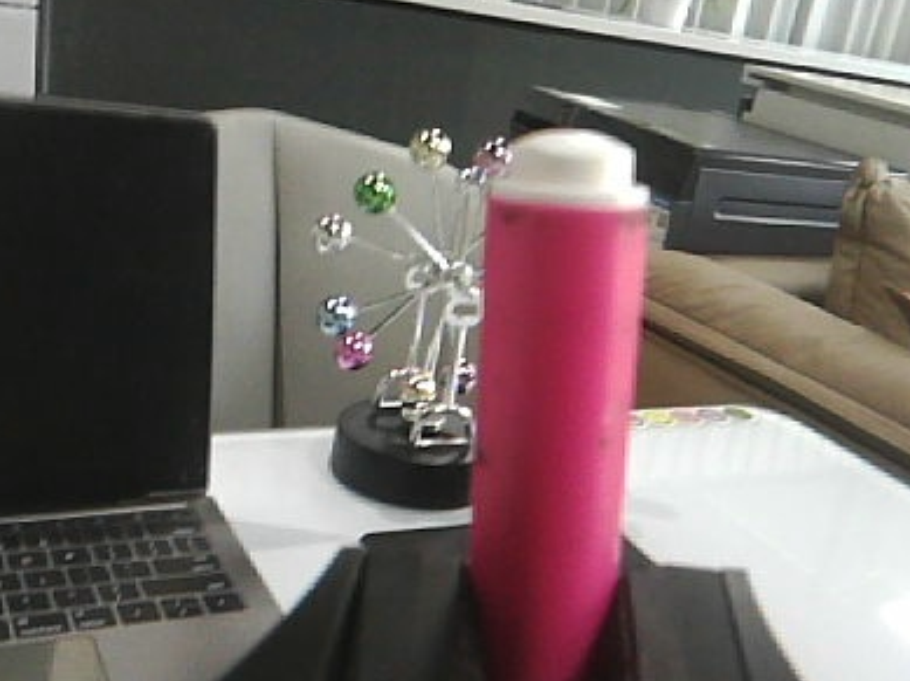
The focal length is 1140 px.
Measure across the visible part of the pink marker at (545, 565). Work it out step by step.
Real size: about 1.4 cm
Edges: (471, 561), (618, 569)
Size in pixels = sqrt((618 - 471)^2 + (569 - 561)^2) = 147 px
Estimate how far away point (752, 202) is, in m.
1.97
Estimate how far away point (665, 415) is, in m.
0.91
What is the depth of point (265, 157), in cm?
93.2
